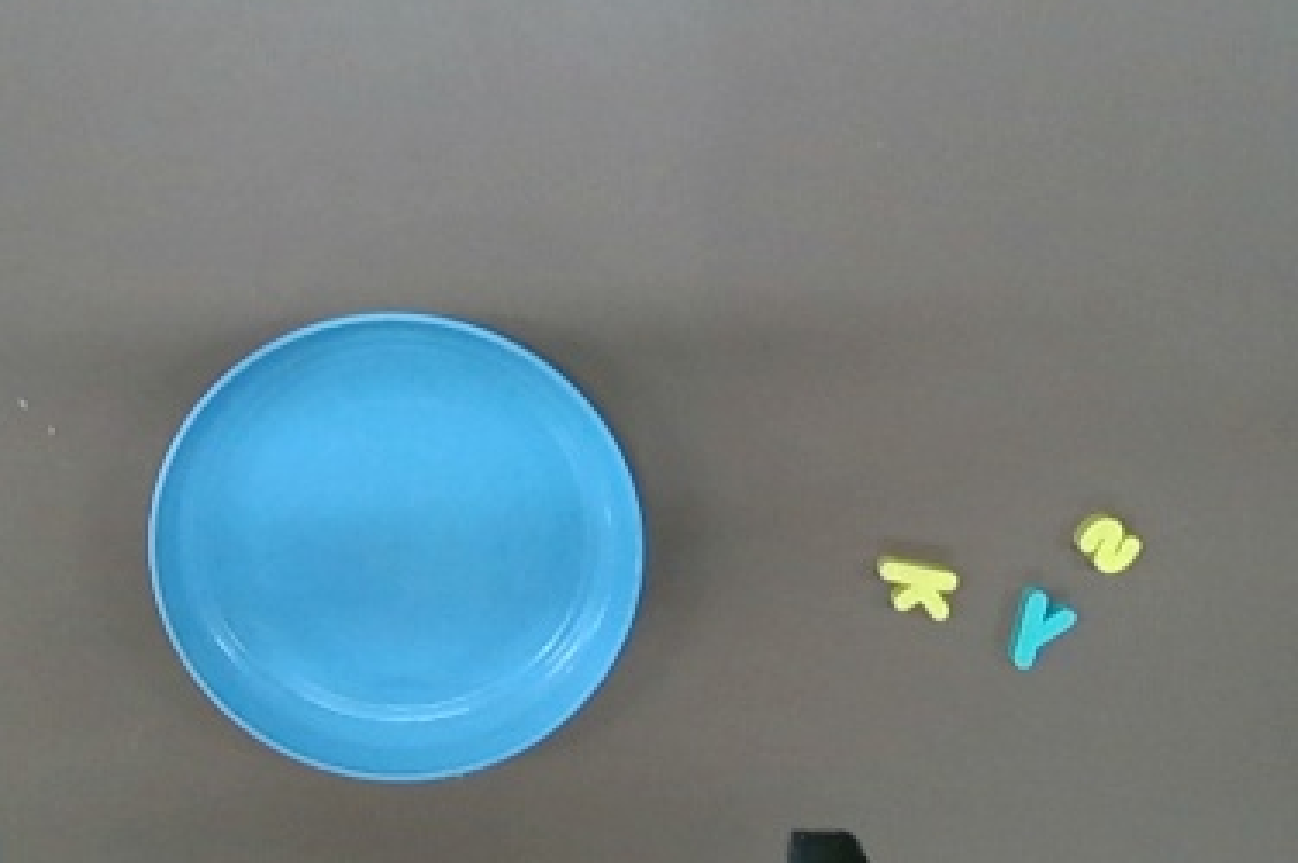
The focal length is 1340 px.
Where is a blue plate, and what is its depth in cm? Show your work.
Location: (395, 540)
Opposite edges: (150, 547), (640, 547)
Apparent size = 640 - 150 = 490 px
Actual size ≈ 19.7 cm
Depth = focal length × actual size / apparent size = 1340 × 19.7 / 490 = 53.9 cm
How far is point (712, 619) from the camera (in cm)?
57.0
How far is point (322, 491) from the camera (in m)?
0.55
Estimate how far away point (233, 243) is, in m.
0.54
